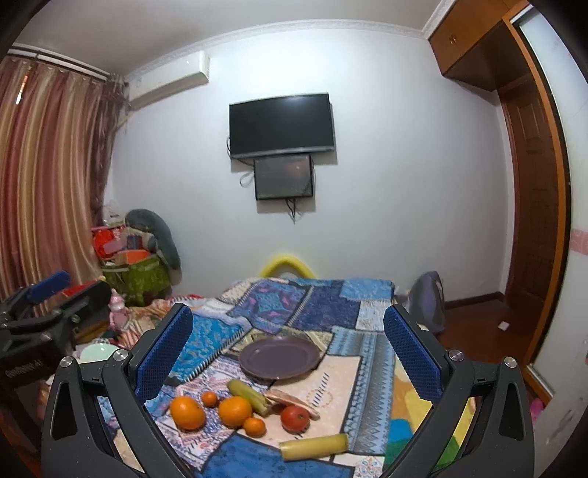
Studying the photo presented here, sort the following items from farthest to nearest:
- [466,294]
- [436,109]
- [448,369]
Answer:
1. [466,294]
2. [436,109]
3. [448,369]

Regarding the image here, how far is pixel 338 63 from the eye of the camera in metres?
1.312

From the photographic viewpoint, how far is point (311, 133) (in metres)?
1.399

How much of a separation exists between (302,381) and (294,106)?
5.141 ft

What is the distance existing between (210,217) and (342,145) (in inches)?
43.34

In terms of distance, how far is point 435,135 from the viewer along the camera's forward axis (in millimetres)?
1324

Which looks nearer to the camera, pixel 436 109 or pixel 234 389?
pixel 234 389

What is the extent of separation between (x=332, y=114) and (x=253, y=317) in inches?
55.50

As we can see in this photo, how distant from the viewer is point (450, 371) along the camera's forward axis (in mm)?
60

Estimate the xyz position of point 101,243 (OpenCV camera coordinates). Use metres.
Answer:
(-1.453, -0.001, 1.337)

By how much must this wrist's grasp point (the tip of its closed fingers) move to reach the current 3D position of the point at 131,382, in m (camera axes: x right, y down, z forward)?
(-0.060, 0.016, -0.070)

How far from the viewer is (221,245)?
169.0 cm

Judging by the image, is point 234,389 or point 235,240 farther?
point 235,240

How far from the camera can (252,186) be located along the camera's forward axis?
1.584 metres

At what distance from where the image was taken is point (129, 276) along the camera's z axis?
133.3cm

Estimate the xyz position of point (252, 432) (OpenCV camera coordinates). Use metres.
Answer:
(-0.057, 0.310, 0.274)

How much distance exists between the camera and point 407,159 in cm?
139.9

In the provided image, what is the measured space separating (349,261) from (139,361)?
1.614 meters

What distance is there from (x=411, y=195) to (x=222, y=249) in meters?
1.471

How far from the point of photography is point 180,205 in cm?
167.1

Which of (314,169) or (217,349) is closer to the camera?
(217,349)

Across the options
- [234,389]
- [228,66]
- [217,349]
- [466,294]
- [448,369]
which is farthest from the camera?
[466,294]

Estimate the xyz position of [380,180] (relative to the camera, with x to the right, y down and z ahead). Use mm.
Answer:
(655, -443, 1457)

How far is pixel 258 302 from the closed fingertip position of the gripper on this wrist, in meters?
0.671

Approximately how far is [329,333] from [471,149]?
1859 mm

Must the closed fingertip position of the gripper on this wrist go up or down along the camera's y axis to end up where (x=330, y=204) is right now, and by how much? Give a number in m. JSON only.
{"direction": "up", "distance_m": 0.303}

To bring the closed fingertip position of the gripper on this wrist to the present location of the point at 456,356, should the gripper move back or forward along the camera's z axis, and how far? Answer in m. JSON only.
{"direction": "back", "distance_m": 0.066}
